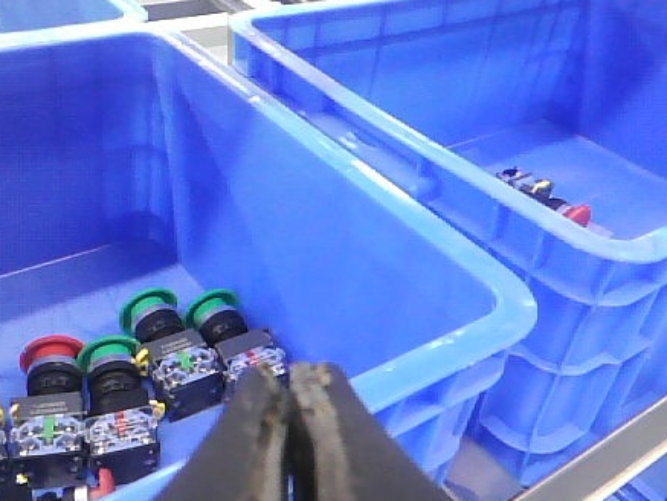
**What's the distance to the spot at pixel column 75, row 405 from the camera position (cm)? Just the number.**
38.7

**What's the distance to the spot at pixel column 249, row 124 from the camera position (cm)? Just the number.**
41.1

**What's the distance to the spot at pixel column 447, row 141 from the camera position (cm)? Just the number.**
71.5

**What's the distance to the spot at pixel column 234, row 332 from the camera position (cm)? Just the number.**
44.8

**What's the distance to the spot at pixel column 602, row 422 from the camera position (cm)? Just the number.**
44.7

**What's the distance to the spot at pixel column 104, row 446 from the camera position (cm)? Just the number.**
37.0

